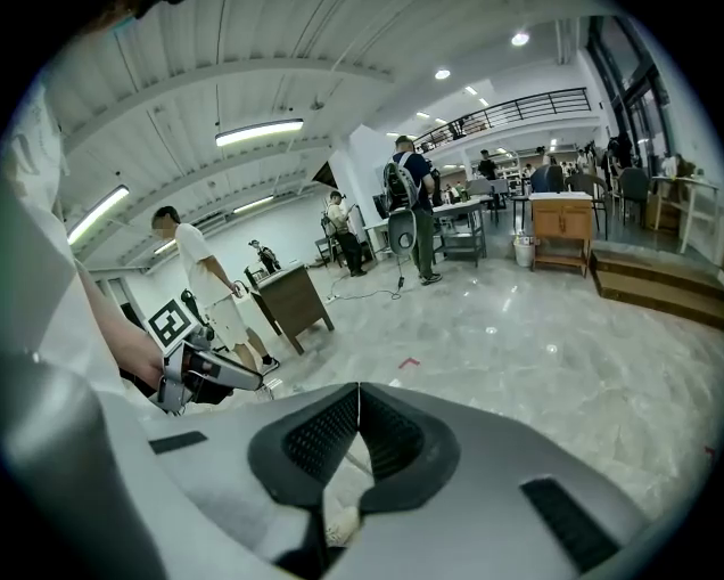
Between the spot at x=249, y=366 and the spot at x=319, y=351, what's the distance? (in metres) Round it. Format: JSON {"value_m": 0.61}
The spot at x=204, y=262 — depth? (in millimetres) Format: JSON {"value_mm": 948}
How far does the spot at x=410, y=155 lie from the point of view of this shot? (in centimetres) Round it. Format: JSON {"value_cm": 137}
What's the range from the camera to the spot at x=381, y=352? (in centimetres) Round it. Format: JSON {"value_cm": 123}
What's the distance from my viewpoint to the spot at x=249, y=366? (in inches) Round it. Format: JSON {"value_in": 44}
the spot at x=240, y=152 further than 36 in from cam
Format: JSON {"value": true}
